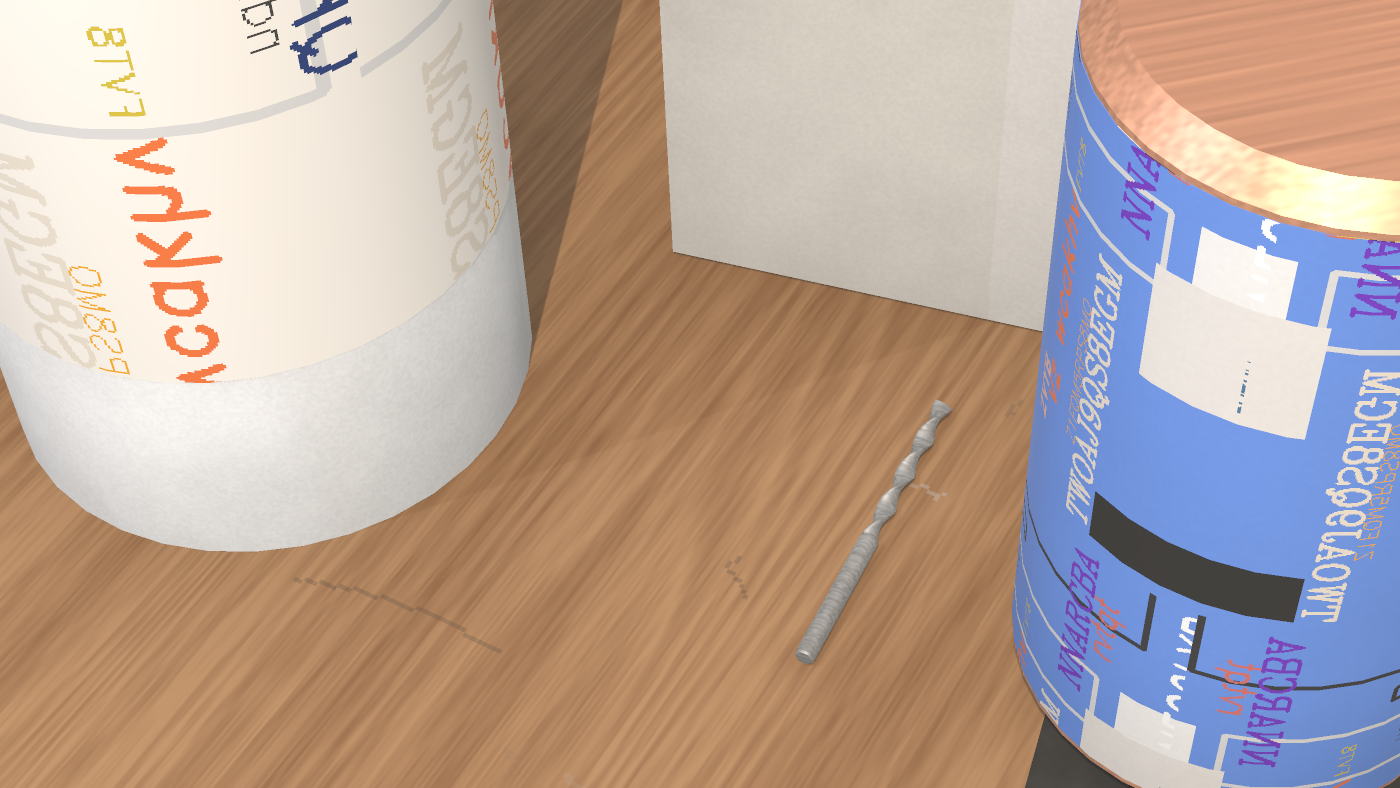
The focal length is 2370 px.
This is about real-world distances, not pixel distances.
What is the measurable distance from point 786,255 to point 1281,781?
132mm

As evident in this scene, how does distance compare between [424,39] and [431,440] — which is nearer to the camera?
[424,39]

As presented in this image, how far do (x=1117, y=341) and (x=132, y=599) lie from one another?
0.170m

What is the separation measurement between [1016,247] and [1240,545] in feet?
0.361

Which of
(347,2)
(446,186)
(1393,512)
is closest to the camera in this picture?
(1393,512)

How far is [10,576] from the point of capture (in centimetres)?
37.7

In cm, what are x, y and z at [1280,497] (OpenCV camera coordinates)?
(6.9, 1.2, 28.4)

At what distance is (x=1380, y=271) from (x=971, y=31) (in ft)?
0.396

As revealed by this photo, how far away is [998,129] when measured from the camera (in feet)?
1.231

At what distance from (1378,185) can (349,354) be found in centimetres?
16.2

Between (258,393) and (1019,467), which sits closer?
(258,393)

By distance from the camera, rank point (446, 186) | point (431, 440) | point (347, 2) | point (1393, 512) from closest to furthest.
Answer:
1. point (1393, 512)
2. point (347, 2)
3. point (446, 186)
4. point (431, 440)

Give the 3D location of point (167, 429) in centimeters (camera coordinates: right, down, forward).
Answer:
(-8.0, 0.5, 35.7)

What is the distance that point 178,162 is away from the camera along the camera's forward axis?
1.041ft

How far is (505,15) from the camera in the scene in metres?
0.468

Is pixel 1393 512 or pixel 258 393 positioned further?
pixel 258 393

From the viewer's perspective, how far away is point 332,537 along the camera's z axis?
38.0 cm

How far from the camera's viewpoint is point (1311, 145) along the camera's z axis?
254mm

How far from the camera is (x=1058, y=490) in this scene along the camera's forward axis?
12.41 inches

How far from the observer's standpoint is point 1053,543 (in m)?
0.323

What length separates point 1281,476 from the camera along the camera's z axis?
0.281m

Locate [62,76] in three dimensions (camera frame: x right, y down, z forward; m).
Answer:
(-0.082, -0.041, 0.306)

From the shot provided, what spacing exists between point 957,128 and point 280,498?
0.122 metres
